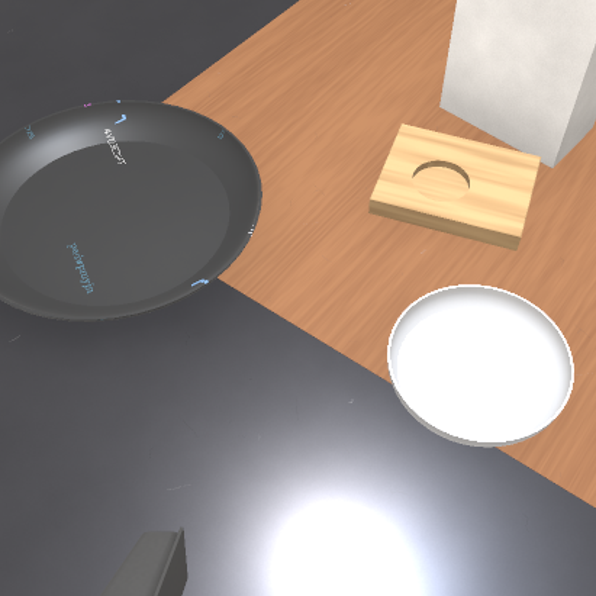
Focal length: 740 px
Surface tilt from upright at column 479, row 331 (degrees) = 90
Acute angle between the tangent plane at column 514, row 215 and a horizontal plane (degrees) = 0
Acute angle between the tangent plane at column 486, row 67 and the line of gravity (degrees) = 0
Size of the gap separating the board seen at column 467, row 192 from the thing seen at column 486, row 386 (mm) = 41
